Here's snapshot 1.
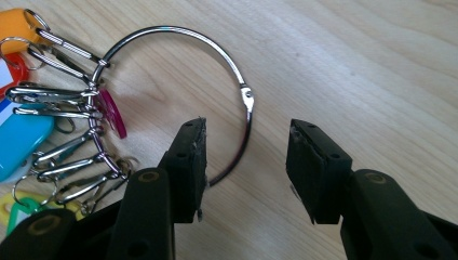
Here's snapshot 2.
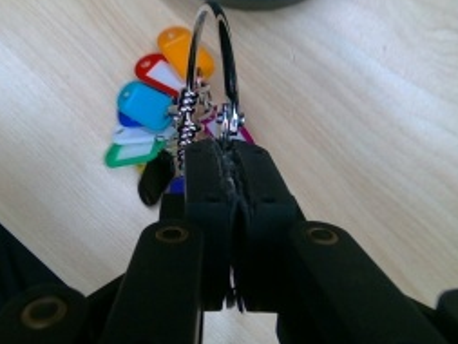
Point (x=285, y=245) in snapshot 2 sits 7.7 cm from the camera.
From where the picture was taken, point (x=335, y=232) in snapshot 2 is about 7.9 cm away.
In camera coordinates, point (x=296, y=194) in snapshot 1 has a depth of 13.5 cm.
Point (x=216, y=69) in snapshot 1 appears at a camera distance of 12.5 cm.
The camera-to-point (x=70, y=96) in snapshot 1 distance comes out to 11.8 cm.
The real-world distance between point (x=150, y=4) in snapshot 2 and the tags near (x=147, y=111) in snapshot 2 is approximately 6.7 cm.
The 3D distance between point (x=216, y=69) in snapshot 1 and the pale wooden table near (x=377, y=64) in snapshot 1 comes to 8.8 cm.
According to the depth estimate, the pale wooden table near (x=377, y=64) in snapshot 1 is 12.8 cm from the camera.
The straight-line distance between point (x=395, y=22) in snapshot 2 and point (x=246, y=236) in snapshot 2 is 22.0 cm.
